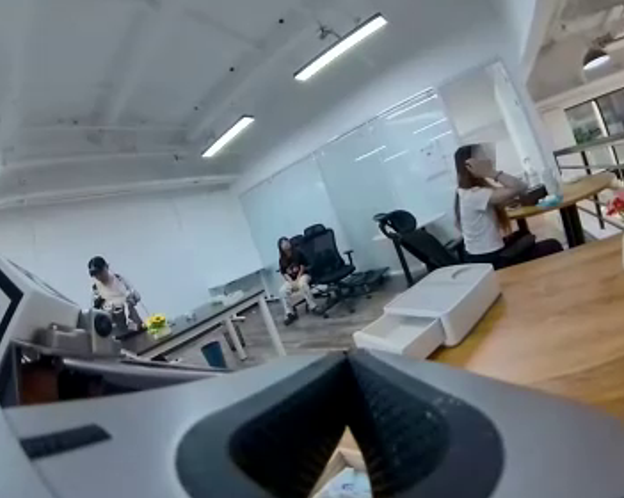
Question: Tell me: the spot at pixel (240,73) or the spot at pixel (507,322), which is nearer the camera?
Answer: spot at pixel (507,322)

Question: Less than 9 metres from the camera: is that where the spot at pixel (365,130) is? Answer yes or no.
Answer: Yes

Question: Depth comparison between the spot at pixel (559,164) and the spot at pixel (256,128): which is farther?
Answer: spot at pixel (256,128)

Question: The spot at pixel (175,210) is it farther from camera than the spot at pixel (376,63)? Answer yes or no.
Answer: Yes

Question: How far is the spot at pixel (240,73) from the spot at pixel (365,130) in m? Just the number.
Answer: 2.09

Question: So how far is the spot at pixel (376,63) from the spot at pixel (175,210) in m? Just the number.
Answer: 4.19

